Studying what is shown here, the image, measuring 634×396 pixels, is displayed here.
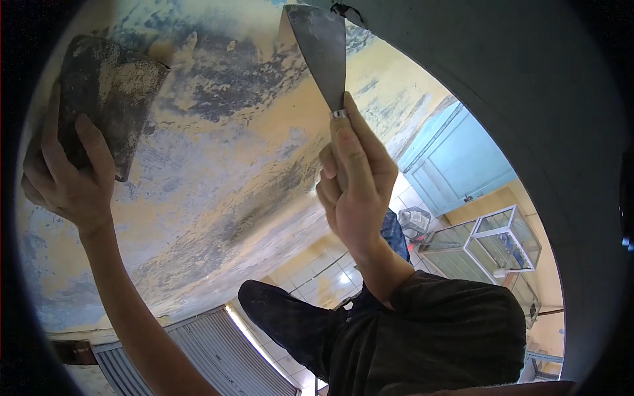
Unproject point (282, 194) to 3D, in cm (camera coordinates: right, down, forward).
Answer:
(-11.5, -1.0, 53.6)

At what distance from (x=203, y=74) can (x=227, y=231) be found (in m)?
0.433

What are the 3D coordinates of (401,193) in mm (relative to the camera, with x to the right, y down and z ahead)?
(1086, -72, 2754)

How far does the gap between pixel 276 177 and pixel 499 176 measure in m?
2.054

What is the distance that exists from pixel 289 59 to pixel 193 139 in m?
0.144

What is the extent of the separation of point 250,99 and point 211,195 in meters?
0.187

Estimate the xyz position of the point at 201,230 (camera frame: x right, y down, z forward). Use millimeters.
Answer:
(-274, 71, 385)

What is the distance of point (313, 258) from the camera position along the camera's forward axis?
2.313m

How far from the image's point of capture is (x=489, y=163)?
1.413 m

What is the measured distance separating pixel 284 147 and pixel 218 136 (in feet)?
0.466

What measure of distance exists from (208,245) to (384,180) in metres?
0.484

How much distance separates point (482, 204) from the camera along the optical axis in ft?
5.816

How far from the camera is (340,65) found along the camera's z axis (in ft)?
0.566

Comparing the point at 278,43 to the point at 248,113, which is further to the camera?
the point at 248,113

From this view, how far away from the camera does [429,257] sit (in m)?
2.381

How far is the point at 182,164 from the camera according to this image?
211mm

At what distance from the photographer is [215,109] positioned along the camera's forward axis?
0.184 m

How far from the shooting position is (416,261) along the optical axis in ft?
8.494

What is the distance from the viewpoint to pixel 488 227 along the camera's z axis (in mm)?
1366
